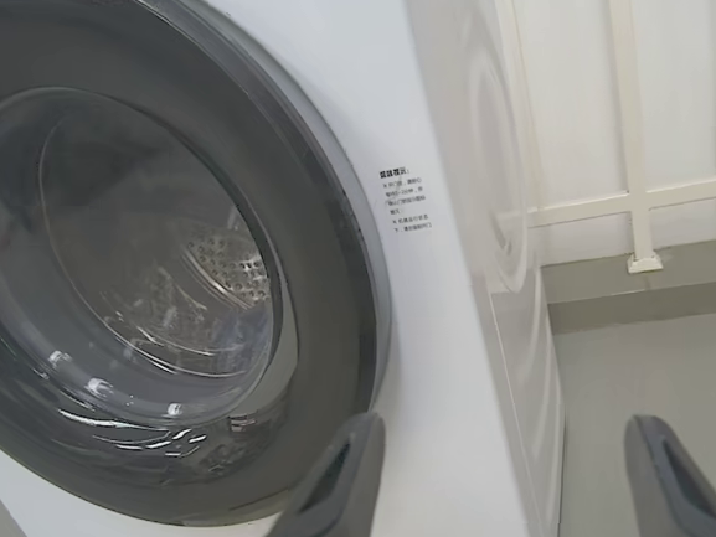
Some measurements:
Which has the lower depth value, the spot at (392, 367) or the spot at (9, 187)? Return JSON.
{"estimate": "spot at (392, 367)"}
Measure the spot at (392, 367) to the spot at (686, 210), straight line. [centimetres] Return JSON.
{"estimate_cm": 98.7}
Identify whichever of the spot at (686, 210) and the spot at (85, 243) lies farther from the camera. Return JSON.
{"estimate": "spot at (686, 210)"}
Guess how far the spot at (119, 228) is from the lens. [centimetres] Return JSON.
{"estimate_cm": 58.1}
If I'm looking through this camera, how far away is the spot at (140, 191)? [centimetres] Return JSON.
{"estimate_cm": 55.5}
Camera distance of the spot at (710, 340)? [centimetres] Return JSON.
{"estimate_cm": 102.1}
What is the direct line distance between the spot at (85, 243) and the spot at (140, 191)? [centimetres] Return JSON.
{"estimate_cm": 9.0}
